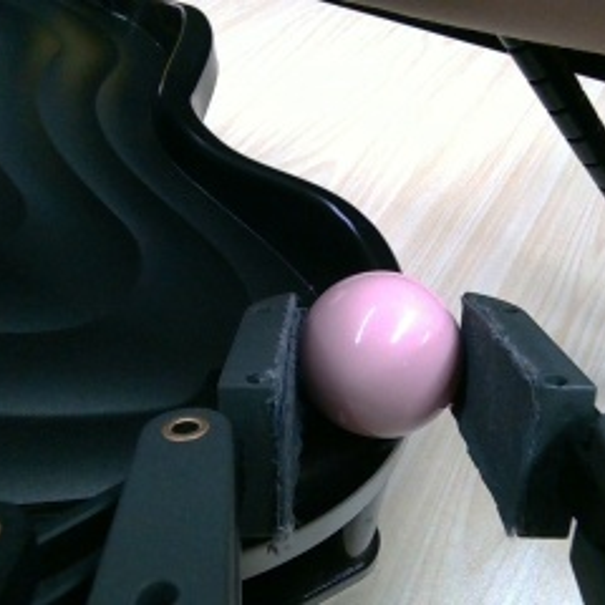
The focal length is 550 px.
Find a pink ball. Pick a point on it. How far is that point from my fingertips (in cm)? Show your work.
Where the fingertips would meet: at (379, 339), depth: about 11.4 cm
Pink ball: at (381, 351), depth: about 9.0 cm
Ahead = object depth - fingertip depth = 9.0 - 11.4 = -2.4 cm
Right of the fingertips: about -0.2 cm
Down from the fingertips: about 0.1 cm
Straight-line distance = sqrt(ahead^2 + right^2 + down^2) = sqrt((-2.4)^2 + (-0.2)^2 + 0.1^2) = 2.4 cm
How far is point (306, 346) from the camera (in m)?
0.095
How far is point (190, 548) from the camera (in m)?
0.050
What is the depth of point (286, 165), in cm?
35.4
